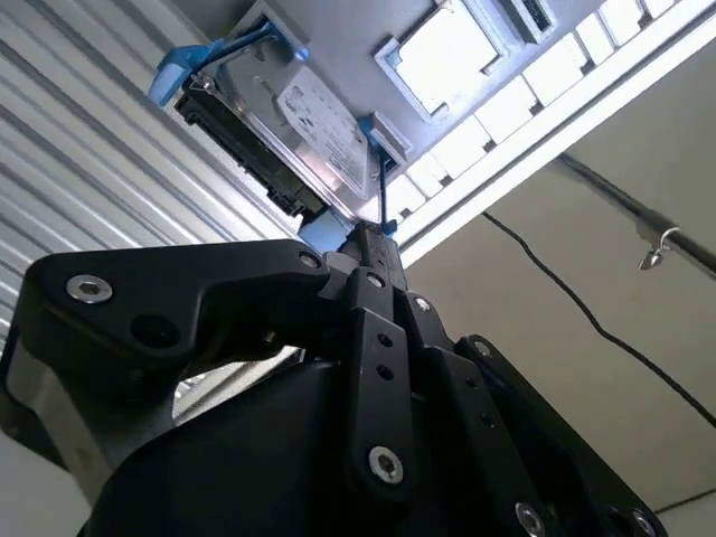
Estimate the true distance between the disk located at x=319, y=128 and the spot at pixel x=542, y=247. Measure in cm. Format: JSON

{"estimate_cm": 121.9}

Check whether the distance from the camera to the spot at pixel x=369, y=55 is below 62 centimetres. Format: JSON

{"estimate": true}

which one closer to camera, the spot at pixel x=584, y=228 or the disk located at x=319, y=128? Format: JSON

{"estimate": "disk located at x=319, y=128"}

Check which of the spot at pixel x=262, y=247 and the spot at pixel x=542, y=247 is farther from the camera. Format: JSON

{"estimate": "spot at pixel x=542, y=247"}

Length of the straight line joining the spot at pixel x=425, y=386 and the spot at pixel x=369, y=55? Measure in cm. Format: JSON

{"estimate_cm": 25.1}

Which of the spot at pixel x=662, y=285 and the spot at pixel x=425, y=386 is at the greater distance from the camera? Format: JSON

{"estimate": "spot at pixel x=662, y=285"}

